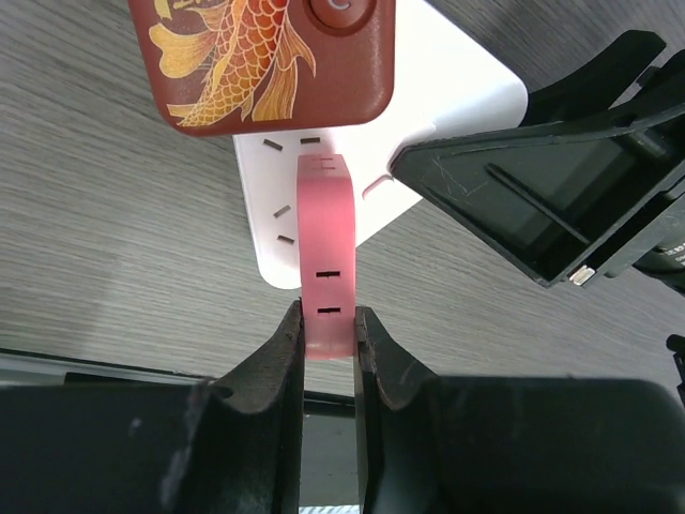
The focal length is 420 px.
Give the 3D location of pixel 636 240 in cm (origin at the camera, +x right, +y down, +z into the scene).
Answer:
(11.3, -0.7, 16.0)

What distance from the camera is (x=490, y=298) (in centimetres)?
30.8

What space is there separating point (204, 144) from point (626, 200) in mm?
168

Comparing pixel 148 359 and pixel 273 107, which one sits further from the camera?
pixel 148 359

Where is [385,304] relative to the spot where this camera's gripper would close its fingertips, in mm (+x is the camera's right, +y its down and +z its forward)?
(31, 11, 123)

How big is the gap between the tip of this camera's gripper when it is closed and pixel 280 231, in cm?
3.6

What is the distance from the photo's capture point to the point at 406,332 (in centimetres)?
29.3

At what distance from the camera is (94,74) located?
0.506ft

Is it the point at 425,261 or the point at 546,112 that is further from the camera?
the point at 425,261

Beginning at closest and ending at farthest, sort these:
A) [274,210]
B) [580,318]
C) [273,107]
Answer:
[273,107]
[274,210]
[580,318]

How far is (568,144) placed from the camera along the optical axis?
15.3cm

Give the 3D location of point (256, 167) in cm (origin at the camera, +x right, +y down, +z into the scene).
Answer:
(-3.1, -3.3, 14.9)

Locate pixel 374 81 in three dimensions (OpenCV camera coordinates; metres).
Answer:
(0.007, -0.041, 0.096)

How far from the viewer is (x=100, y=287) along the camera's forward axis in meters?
0.196

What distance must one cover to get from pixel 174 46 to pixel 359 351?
80 millimetres

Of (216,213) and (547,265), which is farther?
(216,213)

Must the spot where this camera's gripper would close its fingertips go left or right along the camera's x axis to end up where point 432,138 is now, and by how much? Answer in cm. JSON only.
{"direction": "right", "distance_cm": 3.9}

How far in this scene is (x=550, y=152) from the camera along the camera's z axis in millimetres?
155

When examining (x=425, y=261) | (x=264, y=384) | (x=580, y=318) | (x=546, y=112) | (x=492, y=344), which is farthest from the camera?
(x=580, y=318)

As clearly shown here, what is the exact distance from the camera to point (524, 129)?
155 millimetres

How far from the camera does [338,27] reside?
0.090 metres

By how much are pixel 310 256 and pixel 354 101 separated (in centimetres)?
4.4

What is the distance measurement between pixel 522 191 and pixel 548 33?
109 mm

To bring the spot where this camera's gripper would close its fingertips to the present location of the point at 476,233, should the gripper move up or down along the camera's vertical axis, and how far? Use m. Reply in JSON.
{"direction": "up", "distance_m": 0.029}

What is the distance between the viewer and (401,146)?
0.551 ft

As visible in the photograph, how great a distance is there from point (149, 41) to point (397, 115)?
95mm

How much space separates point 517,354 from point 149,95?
1.099 feet
